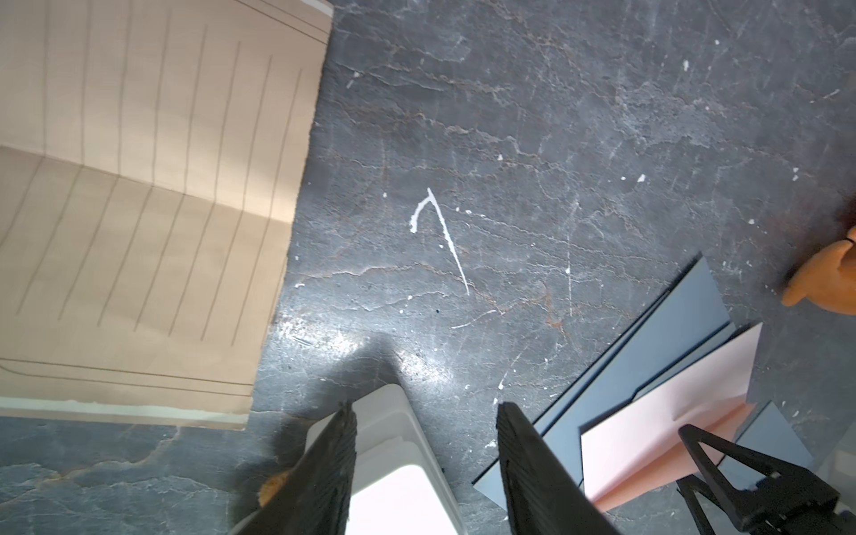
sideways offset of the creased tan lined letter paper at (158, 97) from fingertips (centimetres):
11.0 to the left
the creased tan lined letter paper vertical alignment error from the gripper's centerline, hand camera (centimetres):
8.7 up
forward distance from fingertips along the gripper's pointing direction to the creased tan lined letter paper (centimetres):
7.4
